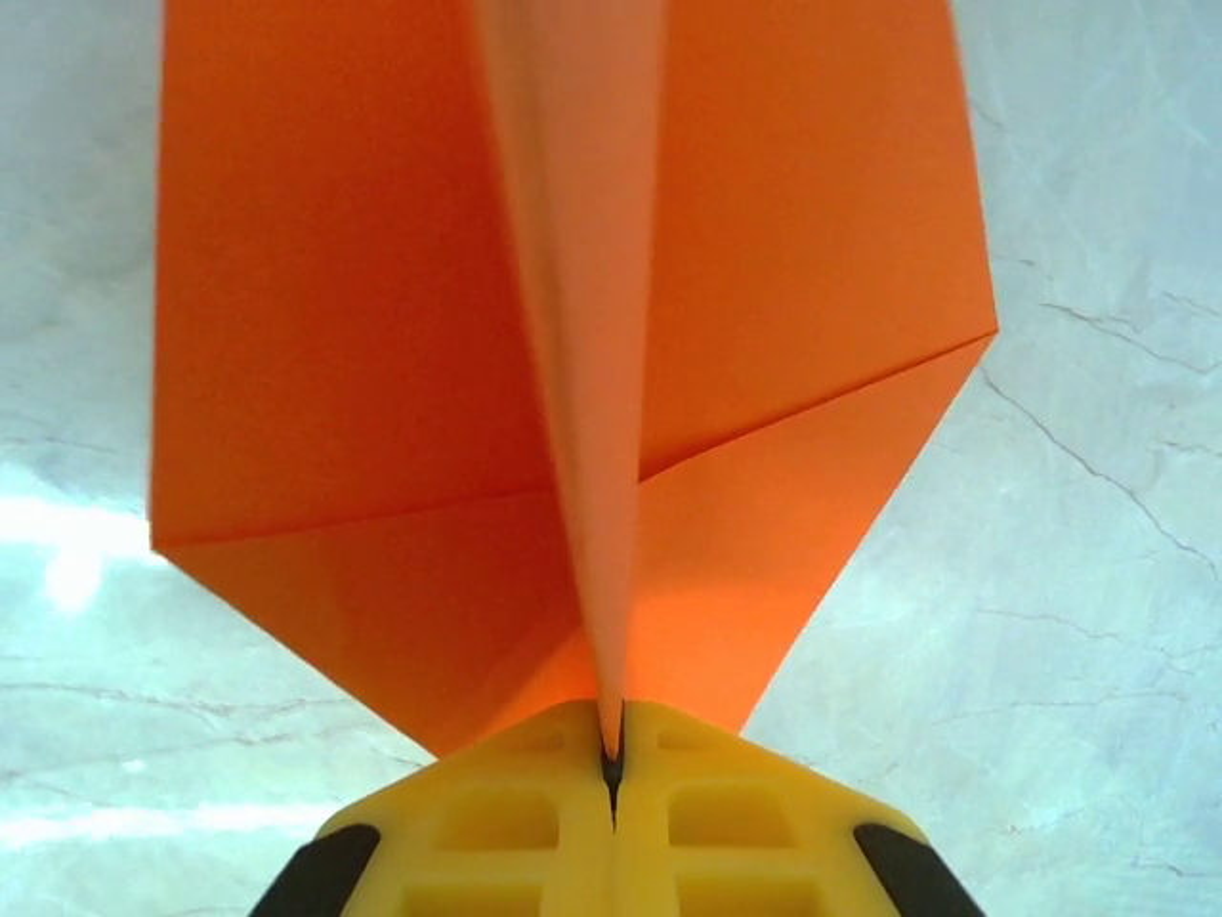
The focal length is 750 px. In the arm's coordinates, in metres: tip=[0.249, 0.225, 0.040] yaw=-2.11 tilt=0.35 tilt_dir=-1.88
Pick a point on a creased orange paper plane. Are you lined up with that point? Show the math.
Creased orange paper plane: at (382, 287)
Spot straight below the gripper: (573, 664)
Gap right in the picture ≈ -0.020 m
Gap up in the picture ≈ 0.055 m
Picture right, in the arm's axes = (cos(yaw), sin(yaw)) = (cos(-2.11), sin(-2.11)) = (-0.513, -0.858)
Picture up, in the arm's axes = (-sin(yaw), cos(yaw)) = (0.858, -0.513)
Move = gap right × picture right + gap up × picture up = -0.020 × (-0.513, -0.858) + 0.055 × (0.858, -0.513) = (0.057, -0.011) m
Goal = tip + move = (0.249, 0.225) + (0.057, -0.011) = (0.306, 0.214) m
Length of the move = √(0.057² + (-0.011)²) = 0.058 m
Lined up (within 0.02 m)? 0.058 ≥ 0.02, so no
